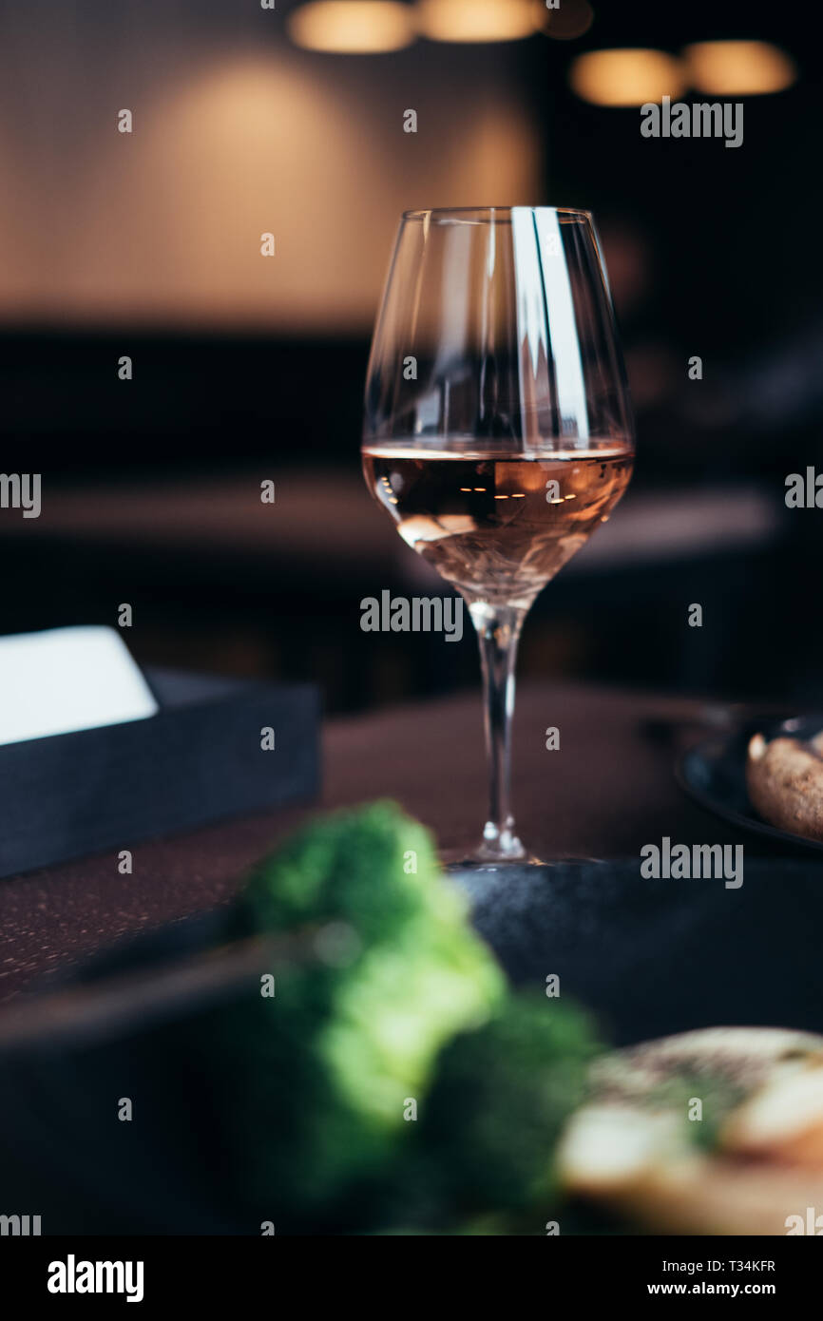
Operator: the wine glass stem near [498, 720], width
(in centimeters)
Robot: 0.8cm
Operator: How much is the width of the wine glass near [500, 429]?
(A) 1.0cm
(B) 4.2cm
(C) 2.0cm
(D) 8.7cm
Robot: (D) 8.7cm
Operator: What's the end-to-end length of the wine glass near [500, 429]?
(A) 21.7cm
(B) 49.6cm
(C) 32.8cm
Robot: (A) 21.7cm
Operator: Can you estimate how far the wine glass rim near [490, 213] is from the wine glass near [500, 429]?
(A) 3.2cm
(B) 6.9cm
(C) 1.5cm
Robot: (B) 6.9cm
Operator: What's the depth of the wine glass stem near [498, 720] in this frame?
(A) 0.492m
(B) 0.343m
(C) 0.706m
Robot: (C) 0.706m
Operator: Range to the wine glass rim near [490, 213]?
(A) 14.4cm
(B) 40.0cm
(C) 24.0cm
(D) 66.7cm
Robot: (D) 66.7cm
